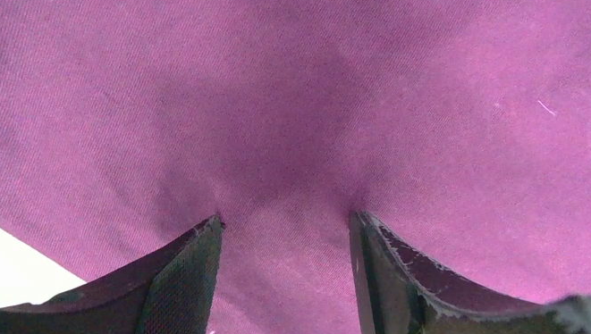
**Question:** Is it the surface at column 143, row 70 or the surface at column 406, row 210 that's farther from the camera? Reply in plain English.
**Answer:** It's the surface at column 406, row 210.

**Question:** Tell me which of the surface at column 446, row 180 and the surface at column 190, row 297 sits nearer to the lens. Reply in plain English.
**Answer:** The surface at column 190, row 297 is closest.

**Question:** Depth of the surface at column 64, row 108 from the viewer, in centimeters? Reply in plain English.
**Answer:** I'd estimate 13.5cm.

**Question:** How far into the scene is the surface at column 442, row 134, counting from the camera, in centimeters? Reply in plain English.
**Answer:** 14.3cm.

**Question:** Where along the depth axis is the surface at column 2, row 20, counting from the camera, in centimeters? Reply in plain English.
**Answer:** It's roughly 12.3cm from the lens.

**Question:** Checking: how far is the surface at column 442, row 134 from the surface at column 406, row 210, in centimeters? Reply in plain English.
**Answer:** Around 3.4cm.

